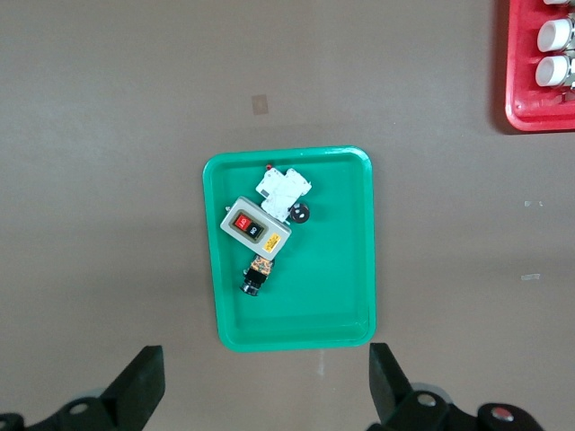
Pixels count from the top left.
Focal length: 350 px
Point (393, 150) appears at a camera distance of 56 cm.
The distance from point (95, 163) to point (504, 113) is 66 cm.
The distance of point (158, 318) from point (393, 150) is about 49 cm.
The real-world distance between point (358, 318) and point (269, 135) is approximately 34 cm.
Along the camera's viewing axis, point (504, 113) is 55 cm out.
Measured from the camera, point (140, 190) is 58 cm away.
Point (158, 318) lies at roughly 61 cm from the camera.
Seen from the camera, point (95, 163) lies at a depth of 57 cm.
